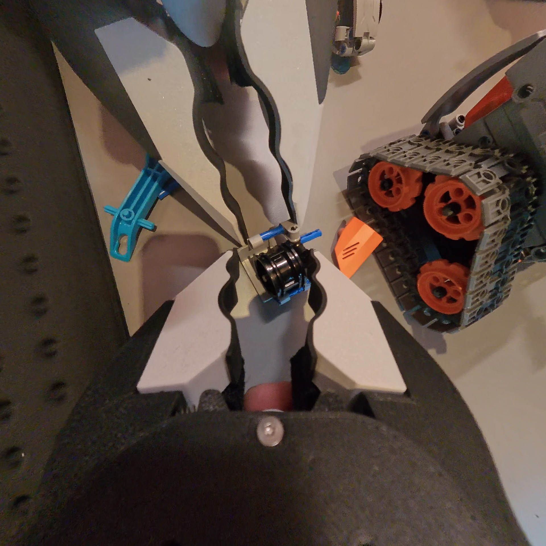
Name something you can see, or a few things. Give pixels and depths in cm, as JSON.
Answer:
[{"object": "small black wheel hub", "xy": [279, 273], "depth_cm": 12.8}, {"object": "pale worktop", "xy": [489, 375], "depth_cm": 17.8}]

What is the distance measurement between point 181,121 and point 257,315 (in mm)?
112

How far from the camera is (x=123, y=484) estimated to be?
42mm

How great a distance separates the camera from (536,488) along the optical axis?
0.172m

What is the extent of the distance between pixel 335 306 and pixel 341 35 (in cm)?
20.0

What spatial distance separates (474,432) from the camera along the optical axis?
0.175ft

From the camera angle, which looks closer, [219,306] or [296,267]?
[219,306]

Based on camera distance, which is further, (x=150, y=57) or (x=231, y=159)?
(x=231, y=159)

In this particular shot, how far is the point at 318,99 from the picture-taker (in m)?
0.097

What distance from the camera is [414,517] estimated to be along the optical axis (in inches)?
1.53

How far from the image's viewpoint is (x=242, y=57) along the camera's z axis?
0.275 feet

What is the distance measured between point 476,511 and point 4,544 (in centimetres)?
18.3

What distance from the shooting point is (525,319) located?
0.190m

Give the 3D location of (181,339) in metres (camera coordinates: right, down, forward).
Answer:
(-0.030, 0.022, 0.075)

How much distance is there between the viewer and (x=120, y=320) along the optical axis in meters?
0.133

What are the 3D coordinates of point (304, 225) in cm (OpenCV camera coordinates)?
(2.3, -3.5, 16.8)

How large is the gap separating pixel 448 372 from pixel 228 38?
0.242 meters

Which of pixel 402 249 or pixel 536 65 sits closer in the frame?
pixel 536 65
